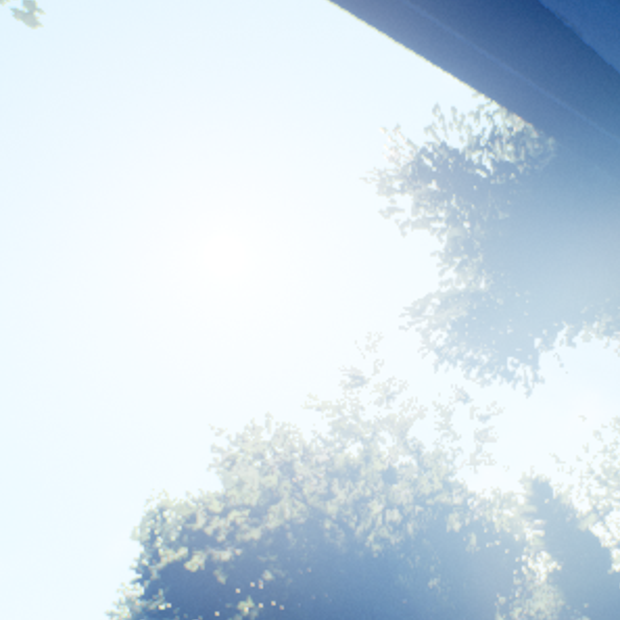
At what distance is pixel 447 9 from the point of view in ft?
10.5

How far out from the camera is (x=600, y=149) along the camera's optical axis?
11.5 feet

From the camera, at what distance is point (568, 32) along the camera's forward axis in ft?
10.6

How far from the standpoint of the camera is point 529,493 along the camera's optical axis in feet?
161

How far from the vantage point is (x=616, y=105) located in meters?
3.47

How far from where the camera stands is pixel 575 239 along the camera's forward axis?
25.2 metres

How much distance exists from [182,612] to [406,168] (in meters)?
49.7

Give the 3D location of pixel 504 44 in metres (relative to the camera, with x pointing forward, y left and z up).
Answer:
(3.29, -0.99, 1.31)

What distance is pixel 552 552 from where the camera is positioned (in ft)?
158

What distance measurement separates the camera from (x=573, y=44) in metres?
3.28

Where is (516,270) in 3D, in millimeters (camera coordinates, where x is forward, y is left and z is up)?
(25081, -8165, 1526)

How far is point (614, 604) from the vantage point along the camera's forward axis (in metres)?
43.7

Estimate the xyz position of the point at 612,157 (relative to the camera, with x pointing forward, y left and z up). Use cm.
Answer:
(353, -170, 85)

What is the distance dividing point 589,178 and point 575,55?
24.2m
